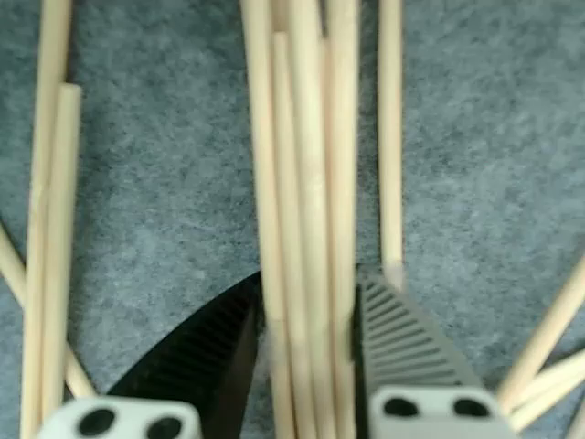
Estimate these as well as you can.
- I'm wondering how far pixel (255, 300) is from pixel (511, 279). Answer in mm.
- 90 mm.
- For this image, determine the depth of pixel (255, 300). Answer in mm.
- 117 mm.
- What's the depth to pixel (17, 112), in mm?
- 121 mm.
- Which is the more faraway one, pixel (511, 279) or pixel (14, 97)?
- Pixel (511, 279).
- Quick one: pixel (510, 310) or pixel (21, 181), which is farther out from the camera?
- Pixel (510, 310).
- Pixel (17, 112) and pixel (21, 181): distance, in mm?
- 21 mm.
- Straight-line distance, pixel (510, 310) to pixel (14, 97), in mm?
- 175 mm.
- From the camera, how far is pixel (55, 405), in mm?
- 141 mm.
